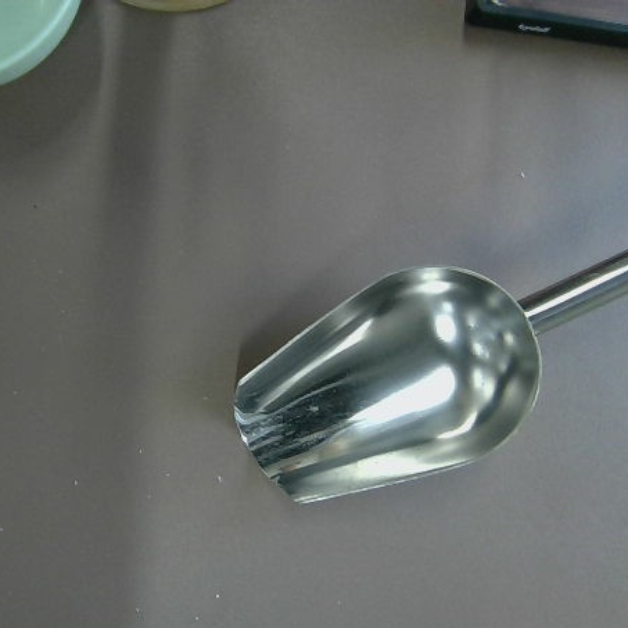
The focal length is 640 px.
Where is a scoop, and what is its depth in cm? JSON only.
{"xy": [386, 383], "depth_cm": 31.2}
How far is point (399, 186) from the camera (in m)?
0.334
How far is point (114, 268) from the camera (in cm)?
33.1
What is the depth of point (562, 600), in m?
0.346
